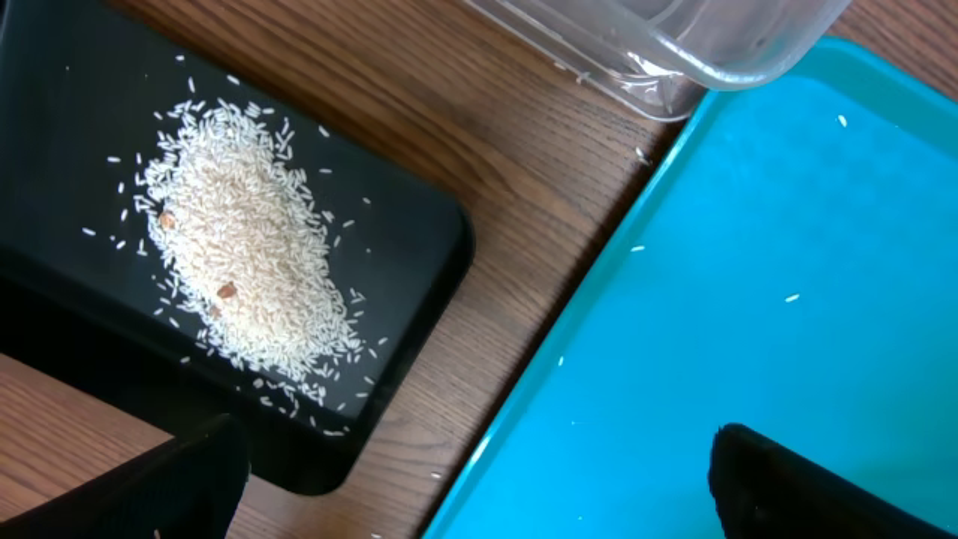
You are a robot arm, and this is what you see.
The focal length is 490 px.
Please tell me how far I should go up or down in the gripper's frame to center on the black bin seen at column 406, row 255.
down: 3.6 cm
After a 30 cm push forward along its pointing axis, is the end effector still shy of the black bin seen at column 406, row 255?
no
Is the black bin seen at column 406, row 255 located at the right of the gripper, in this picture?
no
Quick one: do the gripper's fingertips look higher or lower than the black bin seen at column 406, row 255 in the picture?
lower
